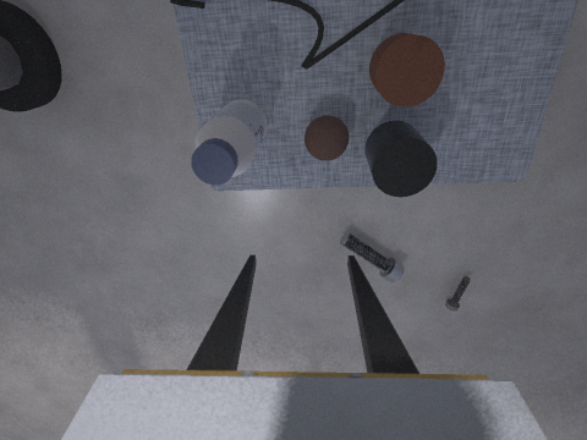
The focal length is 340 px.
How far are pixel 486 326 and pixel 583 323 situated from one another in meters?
0.112

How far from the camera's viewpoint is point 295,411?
0.096m

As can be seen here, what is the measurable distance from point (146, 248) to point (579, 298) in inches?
20.28

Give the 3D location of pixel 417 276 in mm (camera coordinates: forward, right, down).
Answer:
(405, 146, 67)

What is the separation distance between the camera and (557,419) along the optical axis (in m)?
0.522

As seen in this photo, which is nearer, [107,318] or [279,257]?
[279,257]

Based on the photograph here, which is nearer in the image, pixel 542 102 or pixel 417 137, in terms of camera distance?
pixel 417 137

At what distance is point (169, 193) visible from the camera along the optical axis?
1.218 feet

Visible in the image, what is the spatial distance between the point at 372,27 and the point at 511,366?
1.529ft

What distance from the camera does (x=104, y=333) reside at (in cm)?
49.6

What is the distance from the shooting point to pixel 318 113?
0.317 m

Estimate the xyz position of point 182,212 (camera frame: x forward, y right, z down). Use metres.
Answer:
(0.382, -0.124, -0.009)

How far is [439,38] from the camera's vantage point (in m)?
0.280

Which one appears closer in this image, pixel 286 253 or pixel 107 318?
pixel 286 253

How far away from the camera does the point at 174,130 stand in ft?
1.098

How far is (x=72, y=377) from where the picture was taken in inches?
21.93

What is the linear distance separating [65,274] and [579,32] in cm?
59.1
